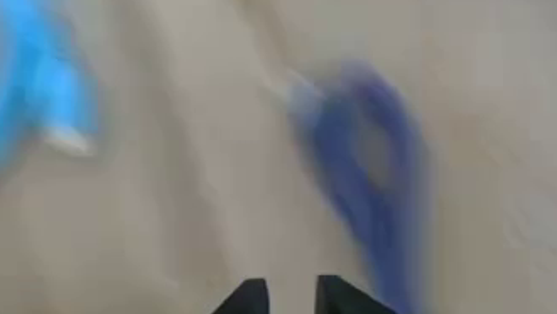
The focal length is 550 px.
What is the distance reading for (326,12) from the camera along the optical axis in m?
0.208

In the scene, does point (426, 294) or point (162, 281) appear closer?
point (426, 294)

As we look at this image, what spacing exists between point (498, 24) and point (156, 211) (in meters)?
0.146

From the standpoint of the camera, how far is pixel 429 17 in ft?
0.648

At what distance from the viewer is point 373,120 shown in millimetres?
199

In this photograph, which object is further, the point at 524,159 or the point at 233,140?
the point at 233,140

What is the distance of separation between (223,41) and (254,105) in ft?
0.094

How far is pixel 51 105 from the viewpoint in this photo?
0.222 meters

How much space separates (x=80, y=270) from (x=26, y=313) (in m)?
0.039

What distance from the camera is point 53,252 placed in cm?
24.2

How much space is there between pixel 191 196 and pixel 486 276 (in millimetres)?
115

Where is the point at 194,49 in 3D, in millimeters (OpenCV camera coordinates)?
(-34, -43, 223)

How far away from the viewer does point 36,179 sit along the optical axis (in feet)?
0.803

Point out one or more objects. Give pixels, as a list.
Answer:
- purple cable [368, 169]

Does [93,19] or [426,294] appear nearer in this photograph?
[426,294]

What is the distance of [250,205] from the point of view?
21.5 centimetres

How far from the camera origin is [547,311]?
18.5 cm

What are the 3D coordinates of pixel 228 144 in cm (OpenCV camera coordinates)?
(-2.0, -0.5, 21.8)
